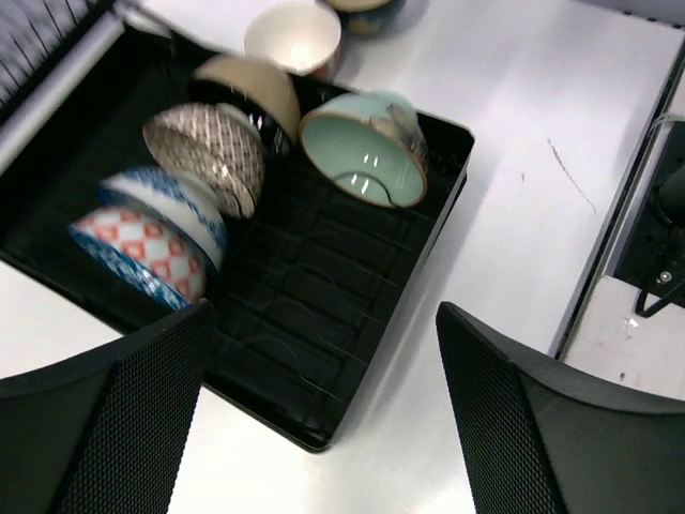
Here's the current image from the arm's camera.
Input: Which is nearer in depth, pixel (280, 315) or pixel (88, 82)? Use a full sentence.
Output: In the comparison between pixel (280, 315) and pixel (88, 82), the closer to the camera is pixel (280, 315).
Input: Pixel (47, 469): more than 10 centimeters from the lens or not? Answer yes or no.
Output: No.
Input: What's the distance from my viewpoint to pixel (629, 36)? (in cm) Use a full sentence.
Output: From where the picture was taken, pixel (629, 36) is about 50.0 centimeters away.
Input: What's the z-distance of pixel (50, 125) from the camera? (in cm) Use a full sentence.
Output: The distance between the camera and pixel (50, 125) comes out to 43.8 centimeters.
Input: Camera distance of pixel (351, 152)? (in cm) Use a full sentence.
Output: From the viewpoint of this photo, pixel (351, 152) is 38.5 centimeters away.
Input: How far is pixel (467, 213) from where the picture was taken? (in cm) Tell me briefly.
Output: Pixel (467, 213) is at a depth of 44.3 centimeters.
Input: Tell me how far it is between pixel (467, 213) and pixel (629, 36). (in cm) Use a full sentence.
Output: In the real scene, pixel (467, 213) and pixel (629, 36) are separated by 31.2 centimeters, point to point.
